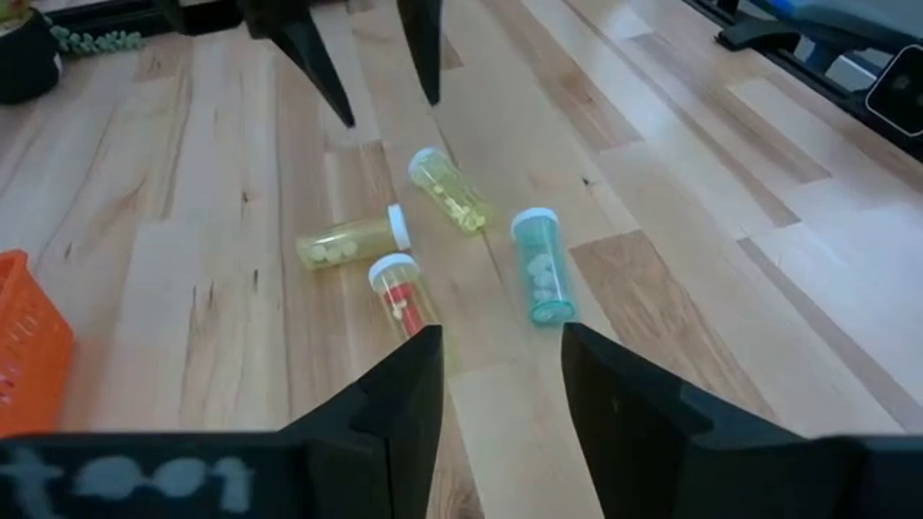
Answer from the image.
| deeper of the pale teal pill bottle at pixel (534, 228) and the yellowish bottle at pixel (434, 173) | The yellowish bottle |
